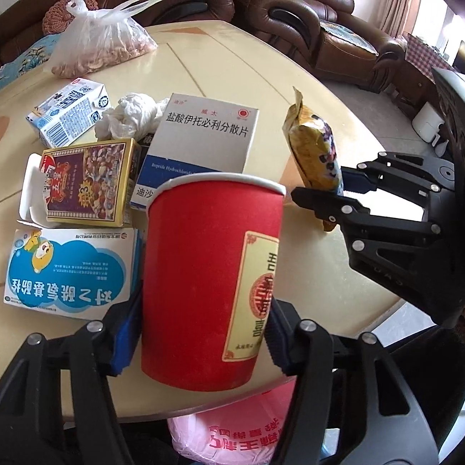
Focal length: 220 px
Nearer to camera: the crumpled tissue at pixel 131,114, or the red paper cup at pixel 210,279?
red paper cup
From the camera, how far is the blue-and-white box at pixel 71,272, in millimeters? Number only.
120
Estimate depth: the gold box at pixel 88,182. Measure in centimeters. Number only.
13.3
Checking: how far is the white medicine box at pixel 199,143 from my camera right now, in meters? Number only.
0.123
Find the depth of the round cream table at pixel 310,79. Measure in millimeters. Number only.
269
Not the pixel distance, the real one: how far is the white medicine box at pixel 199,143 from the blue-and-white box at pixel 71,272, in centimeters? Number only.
11.3
